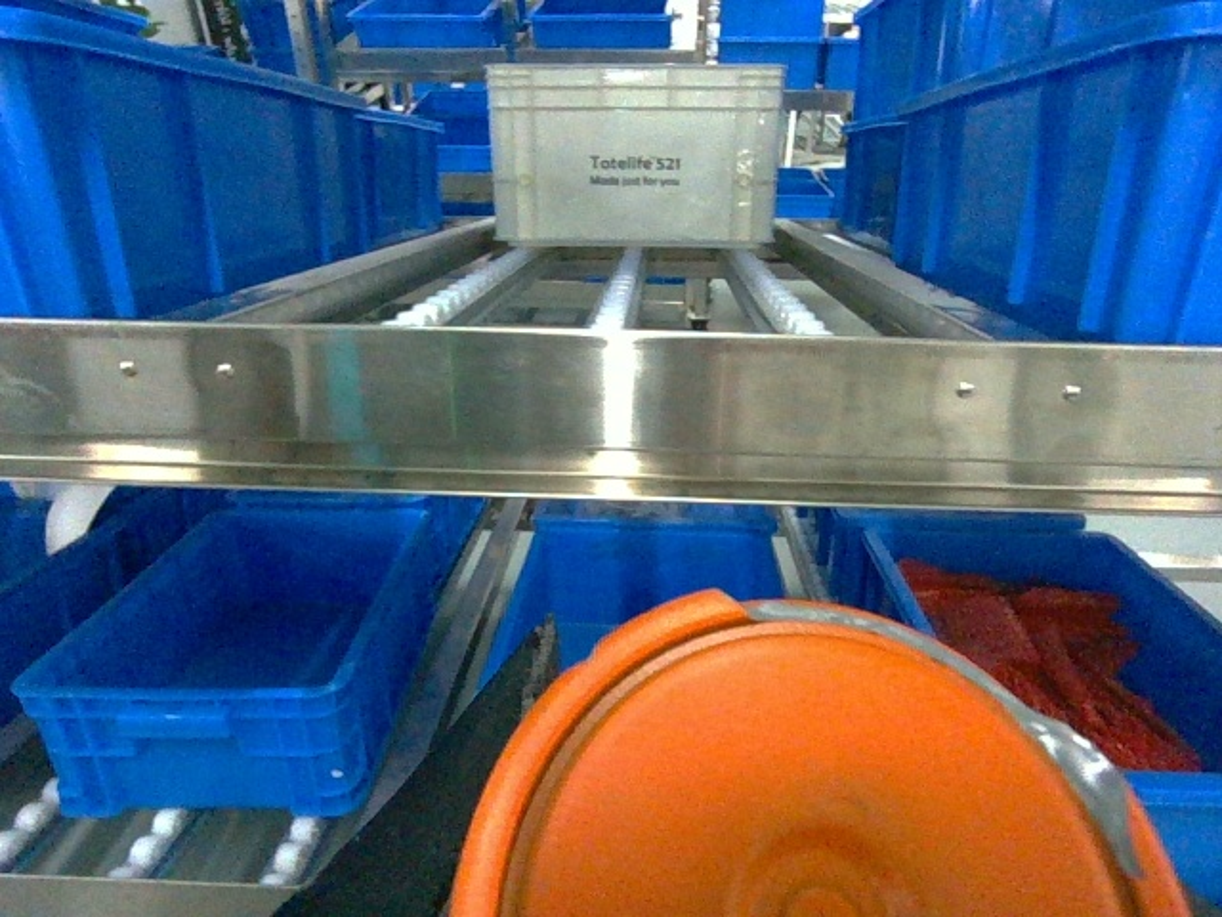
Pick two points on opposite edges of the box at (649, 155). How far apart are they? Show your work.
Actual size ≈ 36.9 cm
Edge pixels: (494, 154), (778, 157)
Size in the image = sqrt((778 - 494)^2 + (157 - 154)^2) = 284 px
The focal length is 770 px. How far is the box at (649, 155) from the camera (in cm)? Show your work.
Distance from the camera = focal length * actual size / size in the image = 770 * 36.9 / 284 = 100.0 cm
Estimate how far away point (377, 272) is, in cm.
69.3
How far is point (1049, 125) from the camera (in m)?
0.47
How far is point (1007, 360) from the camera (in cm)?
40.2
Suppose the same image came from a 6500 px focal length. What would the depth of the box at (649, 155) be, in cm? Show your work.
Distance from the camera = focal length * actual size / size in the image = 6500 * 36.9 / 284 = 844.5 cm
